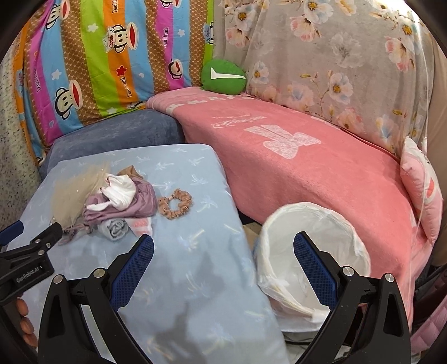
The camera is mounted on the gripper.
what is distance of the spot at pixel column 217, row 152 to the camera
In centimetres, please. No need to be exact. roughly 61 centimetres
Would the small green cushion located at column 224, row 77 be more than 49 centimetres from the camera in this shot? yes
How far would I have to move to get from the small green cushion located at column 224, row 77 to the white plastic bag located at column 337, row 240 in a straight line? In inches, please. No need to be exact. roughly 49 inches
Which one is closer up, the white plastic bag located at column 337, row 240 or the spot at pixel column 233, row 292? the spot at pixel column 233, row 292
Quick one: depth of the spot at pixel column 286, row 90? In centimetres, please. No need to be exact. roughly 95 centimetres
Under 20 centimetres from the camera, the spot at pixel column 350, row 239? no
